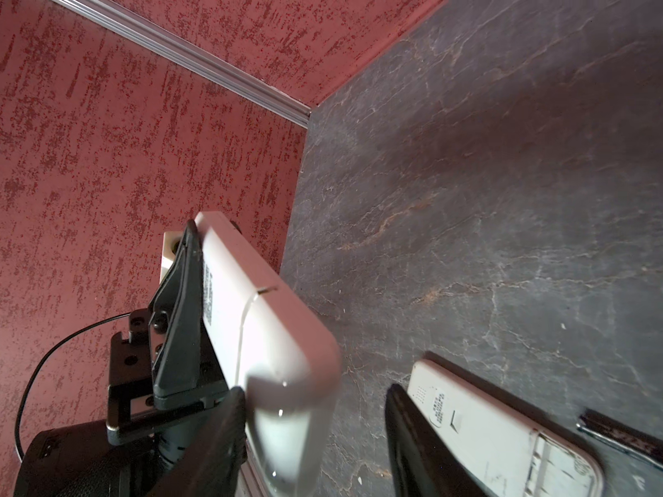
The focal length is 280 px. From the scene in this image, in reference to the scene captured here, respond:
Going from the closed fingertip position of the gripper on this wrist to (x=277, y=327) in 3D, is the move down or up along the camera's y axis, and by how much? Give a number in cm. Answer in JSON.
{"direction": "up", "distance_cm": 2.6}

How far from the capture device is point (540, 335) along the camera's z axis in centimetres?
21.8

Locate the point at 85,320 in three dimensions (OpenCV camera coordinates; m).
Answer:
(-0.447, 0.123, 0.478)

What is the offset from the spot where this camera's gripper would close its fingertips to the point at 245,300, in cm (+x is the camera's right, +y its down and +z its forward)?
(-2.2, -3.1, 0.1)

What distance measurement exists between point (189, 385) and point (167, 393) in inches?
0.41

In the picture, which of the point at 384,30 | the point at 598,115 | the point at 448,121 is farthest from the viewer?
the point at 384,30

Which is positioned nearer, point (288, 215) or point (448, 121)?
point (448, 121)

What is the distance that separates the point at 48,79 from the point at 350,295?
61.9 cm

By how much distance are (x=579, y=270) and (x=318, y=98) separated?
584mm

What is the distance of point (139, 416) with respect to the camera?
0.469ft

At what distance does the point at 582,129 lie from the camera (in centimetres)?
22.1

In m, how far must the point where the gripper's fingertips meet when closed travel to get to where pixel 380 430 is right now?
0.268

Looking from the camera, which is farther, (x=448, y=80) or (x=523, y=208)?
(x=448, y=80)

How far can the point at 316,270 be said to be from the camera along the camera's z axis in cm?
49.3

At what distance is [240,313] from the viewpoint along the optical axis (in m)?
0.099

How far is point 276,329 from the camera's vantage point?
0.083m

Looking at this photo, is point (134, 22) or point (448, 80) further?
point (134, 22)

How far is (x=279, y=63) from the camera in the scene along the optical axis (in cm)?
56.0

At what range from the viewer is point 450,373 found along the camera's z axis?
0.848ft

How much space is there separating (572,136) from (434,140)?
0.132 m

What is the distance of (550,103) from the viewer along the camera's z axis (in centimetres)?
24.2

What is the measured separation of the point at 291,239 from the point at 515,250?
439mm

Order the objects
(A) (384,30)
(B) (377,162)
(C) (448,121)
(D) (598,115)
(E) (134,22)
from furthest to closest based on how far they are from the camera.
(E) (134,22) → (A) (384,30) → (B) (377,162) → (C) (448,121) → (D) (598,115)

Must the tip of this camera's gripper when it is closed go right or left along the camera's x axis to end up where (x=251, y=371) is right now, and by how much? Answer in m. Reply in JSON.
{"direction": "left", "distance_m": 0.019}

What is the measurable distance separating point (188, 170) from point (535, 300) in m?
0.603

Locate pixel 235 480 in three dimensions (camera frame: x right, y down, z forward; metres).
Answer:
(-0.030, 0.067, 0.086)

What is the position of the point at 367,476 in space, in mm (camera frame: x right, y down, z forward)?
(38, 237, 319)
